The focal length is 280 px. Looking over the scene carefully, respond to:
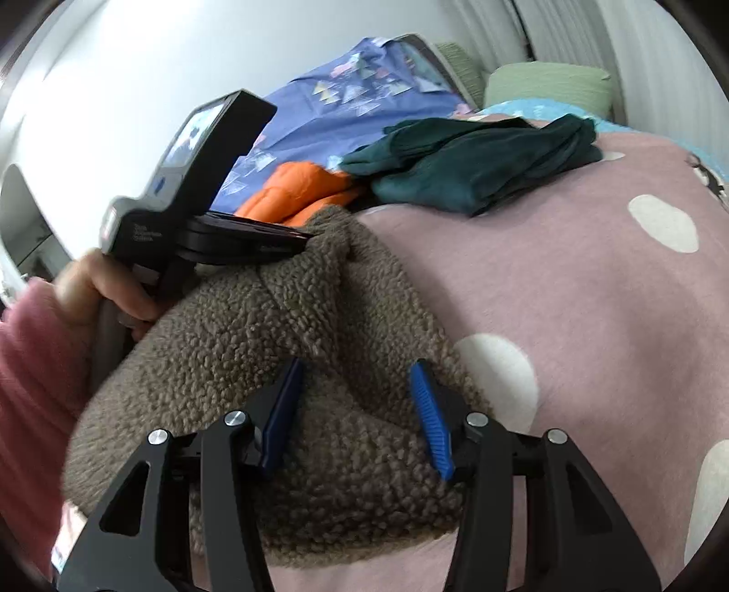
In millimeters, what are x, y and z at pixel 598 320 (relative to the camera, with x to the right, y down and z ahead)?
(128, 12, 110)

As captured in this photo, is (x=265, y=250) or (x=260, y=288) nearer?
(x=260, y=288)

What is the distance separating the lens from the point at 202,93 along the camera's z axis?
0.866 meters

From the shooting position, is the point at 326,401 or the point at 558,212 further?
the point at 558,212

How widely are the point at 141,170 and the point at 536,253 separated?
1606mm

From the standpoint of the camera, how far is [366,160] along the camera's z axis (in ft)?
1.244

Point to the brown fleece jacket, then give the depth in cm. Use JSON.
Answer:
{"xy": [262, 334], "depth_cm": 11.7}

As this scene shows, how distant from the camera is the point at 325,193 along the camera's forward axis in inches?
15.29

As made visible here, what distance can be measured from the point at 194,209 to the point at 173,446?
4.77 inches

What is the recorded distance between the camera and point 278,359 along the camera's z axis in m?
0.113

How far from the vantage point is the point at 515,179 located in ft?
0.647

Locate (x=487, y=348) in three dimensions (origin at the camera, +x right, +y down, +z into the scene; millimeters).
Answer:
(70, 28, 143)

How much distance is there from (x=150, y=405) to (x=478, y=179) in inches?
10.06

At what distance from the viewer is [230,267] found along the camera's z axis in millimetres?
149

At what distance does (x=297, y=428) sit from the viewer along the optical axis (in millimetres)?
88

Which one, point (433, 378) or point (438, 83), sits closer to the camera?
point (433, 378)

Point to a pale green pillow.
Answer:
(547, 84)

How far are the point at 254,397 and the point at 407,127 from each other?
369 mm

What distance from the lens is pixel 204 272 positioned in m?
0.148
